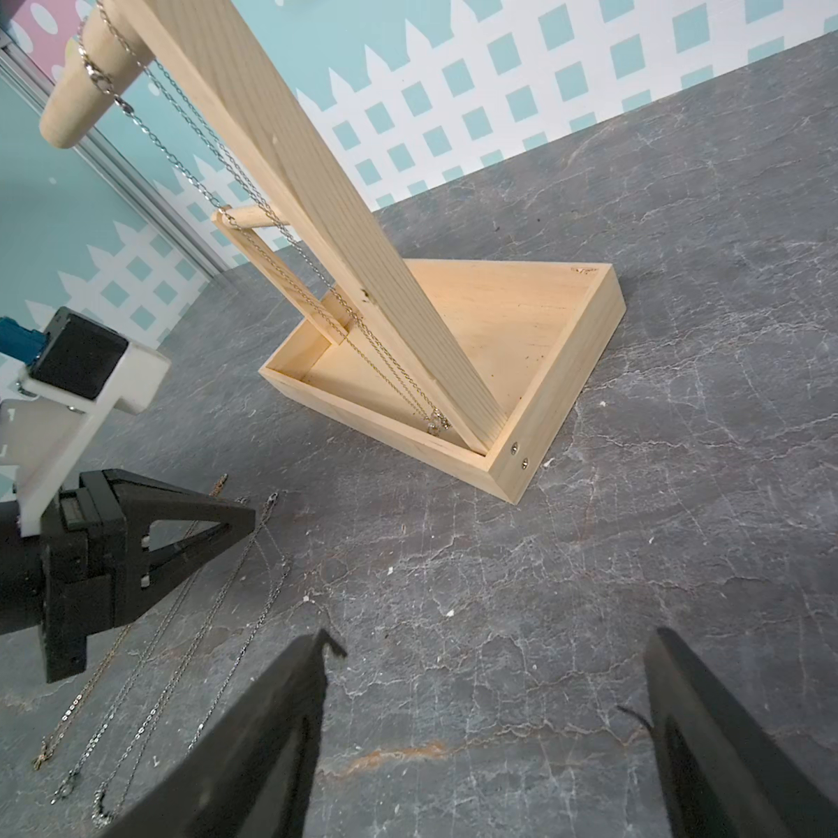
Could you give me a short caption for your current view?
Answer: Robot gripper beside a wooden necklace stand
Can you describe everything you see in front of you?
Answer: A pale wooden stand with a shallow tray base and round pegs has several chains hanging from it. More chains lie on the dark, cracked-looking surface to the left, near a black gripper on another arm. Behind them is a pale blue-green backdrop printed with a white picket fence.
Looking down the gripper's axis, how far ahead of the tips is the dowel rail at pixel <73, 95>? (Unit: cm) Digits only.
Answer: 17.5
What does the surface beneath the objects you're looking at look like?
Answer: Dark grey, like cracked stone
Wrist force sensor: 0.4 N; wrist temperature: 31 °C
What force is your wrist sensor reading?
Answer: 0.4 N
